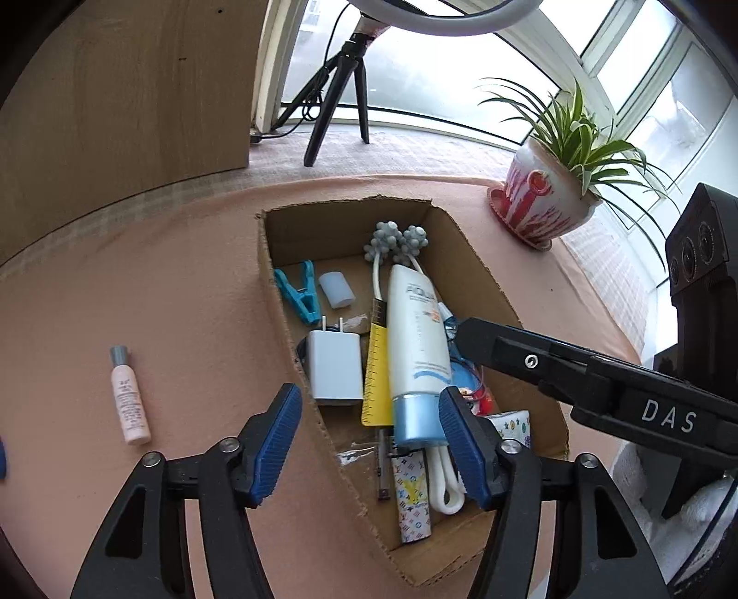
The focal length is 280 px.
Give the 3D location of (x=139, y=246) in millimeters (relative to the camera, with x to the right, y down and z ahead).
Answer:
(-220, -64, 199)

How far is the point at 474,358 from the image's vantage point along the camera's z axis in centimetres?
11.1

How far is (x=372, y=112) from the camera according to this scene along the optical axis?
0.458m

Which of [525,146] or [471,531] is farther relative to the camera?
[525,146]

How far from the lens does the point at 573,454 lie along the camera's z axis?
0.786ft

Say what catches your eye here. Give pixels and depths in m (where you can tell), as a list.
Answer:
- box (489, 286): 0.227 m
- massager (383, 239): 0.237 m
- small bottle (129, 396)
- charger (335, 367): 0.179 m
- ruler (378, 369): 0.192 m
- tube (418, 341): 0.185 m

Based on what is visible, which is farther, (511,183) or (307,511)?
(511,183)

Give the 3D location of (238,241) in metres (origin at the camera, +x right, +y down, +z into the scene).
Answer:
(-0.123, -0.067, 0.237)

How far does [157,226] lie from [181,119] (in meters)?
0.123

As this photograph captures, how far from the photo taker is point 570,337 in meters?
0.334

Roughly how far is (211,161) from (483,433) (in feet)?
1.184

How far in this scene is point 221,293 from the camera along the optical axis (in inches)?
8.21

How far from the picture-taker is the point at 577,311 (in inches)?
14.86

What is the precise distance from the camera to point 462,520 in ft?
0.518

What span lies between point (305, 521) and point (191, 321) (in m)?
0.168

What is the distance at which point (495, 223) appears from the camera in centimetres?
40.4

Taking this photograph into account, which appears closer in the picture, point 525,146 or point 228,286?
point 228,286

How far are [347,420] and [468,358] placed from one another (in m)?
0.110
